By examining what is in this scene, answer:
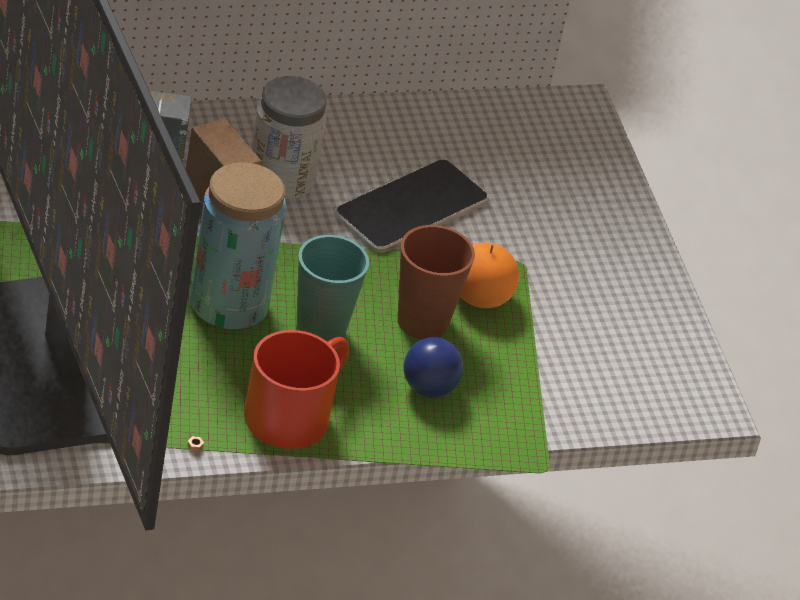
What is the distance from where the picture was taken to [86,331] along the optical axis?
296.2 centimetres

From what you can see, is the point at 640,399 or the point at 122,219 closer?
the point at 122,219

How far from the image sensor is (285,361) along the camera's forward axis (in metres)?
3.125

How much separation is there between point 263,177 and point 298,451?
26.0 centimetres

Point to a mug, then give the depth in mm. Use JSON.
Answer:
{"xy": [293, 387], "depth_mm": 3047}

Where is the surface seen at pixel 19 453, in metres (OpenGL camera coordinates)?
(-0.345, -0.139, -3.035)

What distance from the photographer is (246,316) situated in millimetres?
3187

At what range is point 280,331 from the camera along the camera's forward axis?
10.167 ft

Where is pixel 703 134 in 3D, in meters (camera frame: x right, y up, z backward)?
(0.433, 0.236, -4.776)

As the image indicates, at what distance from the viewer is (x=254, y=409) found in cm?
308.6

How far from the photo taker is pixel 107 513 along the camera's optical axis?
405.8 cm

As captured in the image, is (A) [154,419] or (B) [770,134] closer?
(A) [154,419]

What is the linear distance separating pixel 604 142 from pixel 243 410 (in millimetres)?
585

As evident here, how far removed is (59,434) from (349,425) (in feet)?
0.902

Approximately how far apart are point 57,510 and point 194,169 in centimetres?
87.4

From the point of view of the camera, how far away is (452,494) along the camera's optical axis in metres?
4.170

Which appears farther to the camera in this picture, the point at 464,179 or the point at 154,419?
the point at 464,179

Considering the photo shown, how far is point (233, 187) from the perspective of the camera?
3.119 meters

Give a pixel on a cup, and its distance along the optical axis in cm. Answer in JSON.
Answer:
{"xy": [329, 284], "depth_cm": 313.0}
